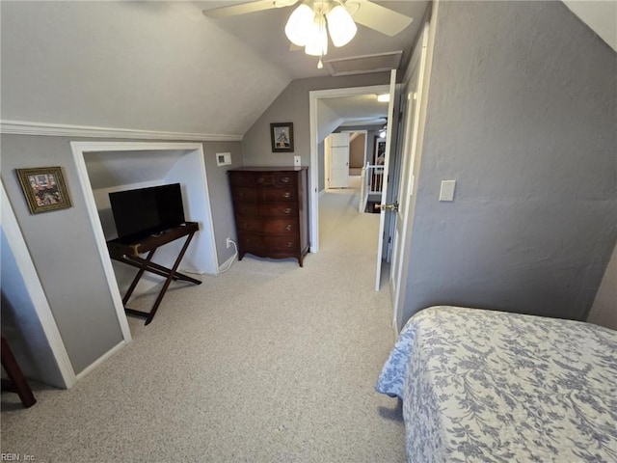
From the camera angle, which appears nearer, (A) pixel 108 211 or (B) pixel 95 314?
(B) pixel 95 314

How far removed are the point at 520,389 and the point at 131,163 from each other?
281cm

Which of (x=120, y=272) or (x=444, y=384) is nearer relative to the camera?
(x=444, y=384)

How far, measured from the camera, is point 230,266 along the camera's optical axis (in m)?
3.06

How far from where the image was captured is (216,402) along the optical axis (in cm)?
146

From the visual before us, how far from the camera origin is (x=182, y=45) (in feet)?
4.91

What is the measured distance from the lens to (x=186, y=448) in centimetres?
125

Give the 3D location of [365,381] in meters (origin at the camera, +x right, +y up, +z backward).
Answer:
(0.36, -0.94, -1.58)

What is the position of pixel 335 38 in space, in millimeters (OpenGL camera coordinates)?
(115, 840, -1100)

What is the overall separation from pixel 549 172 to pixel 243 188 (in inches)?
99.6

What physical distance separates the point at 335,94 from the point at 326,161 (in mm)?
5681

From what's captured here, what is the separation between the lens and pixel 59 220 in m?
1.44

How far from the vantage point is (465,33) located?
1143 millimetres

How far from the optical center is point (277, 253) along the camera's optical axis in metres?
3.04

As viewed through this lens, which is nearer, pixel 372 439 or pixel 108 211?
pixel 372 439

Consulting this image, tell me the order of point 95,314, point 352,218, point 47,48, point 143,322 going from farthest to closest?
point 352,218 > point 143,322 > point 95,314 > point 47,48

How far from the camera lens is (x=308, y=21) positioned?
1027 mm

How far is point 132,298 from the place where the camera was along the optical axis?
2457mm

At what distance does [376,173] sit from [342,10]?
21.6 feet

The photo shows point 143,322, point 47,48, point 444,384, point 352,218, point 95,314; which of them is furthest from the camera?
point 352,218

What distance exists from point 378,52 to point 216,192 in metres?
2.02

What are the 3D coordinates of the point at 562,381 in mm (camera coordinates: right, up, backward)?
(905, -534, -901)

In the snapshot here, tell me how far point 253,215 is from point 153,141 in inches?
47.9
